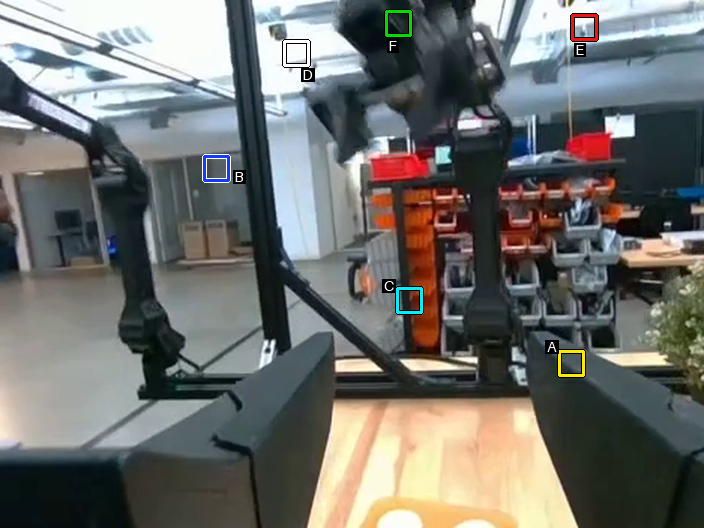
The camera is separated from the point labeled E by 14.6 feet.
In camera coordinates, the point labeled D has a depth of 15.6 feet.
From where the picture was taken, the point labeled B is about 19.1 feet away.
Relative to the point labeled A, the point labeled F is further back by 1.0 feet.
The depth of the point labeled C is 9.3 feet.
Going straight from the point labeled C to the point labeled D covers 10.1 feet.
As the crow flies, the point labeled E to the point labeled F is 16.4 feet.
